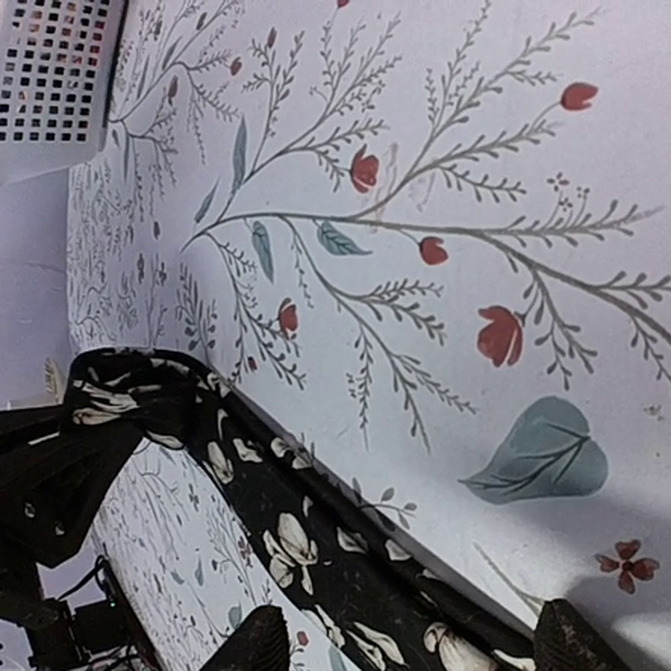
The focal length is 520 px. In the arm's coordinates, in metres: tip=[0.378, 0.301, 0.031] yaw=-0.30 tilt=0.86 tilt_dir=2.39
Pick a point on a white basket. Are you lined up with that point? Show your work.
White basket: pixel (50, 49)
Spot straight below the gripper: (480, 583)
Gap right in the image ≈ -0.328 m
Gap up in the image ≈ 0.270 m
Image right, in the arm's axes = (cos(yaw), sin(yaw)) = (cos(-0.30), sin(-0.30)) = (0.955, -0.296)
Image up, in the arm's axes = (-sin(yaw), cos(yaw)) = (0.296, 0.955)
Move = gap right * image right + gap up * image up = -0.328 * (0.955, -0.296) + 0.270 * (0.296, 0.955) = (-0.233, 0.355) m
New position = tip + move = (0.378, 0.301) + (-0.233, 0.355) = (0.145, 0.656) m
Length of the move = sqrt((-0.233)^2 + 0.355^2) = 0.425 m
Lined up (within 0.02 m)? 0.425 >= 0.02, so no
